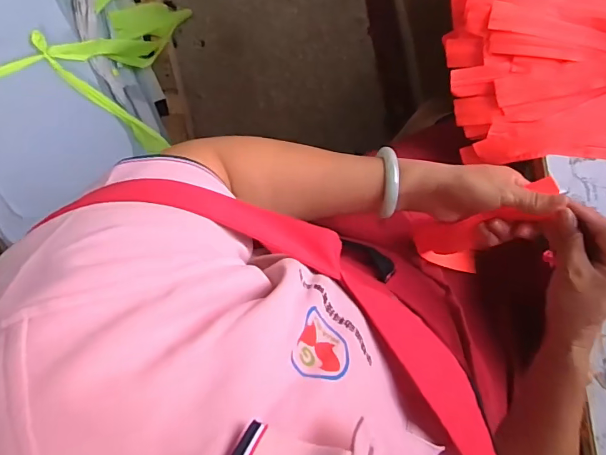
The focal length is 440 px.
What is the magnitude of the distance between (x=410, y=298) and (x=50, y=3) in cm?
94.8

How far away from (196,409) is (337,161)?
266 millimetres

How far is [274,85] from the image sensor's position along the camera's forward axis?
3.949ft

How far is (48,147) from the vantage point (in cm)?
99.1

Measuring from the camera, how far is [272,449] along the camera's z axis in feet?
0.632

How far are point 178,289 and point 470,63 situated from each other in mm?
429

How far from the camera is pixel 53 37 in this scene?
3.086 ft

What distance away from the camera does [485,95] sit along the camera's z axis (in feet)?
1.600

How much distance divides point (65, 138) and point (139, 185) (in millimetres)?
809

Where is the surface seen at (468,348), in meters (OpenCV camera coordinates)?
(0.202, 0.144, 0.530)

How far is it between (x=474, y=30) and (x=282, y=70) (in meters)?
0.803

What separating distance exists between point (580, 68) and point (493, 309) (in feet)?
1.168

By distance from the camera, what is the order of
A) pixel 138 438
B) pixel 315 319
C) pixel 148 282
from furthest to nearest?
pixel 315 319 > pixel 148 282 > pixel 138 438

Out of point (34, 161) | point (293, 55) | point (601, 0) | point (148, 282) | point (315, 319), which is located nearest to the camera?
point (148, 282)

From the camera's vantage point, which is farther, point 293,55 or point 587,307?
point 293,55

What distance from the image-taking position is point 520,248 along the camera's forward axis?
1.935ft

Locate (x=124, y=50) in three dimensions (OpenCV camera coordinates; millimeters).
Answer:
(-392, -399, 994)

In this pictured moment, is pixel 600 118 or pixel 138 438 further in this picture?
pixel 600 118

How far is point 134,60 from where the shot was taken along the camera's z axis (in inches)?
41.25

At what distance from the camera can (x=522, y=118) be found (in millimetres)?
474

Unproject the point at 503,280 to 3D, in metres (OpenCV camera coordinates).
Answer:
(0.293, 0.076, 0.622)

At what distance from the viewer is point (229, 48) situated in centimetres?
118.4
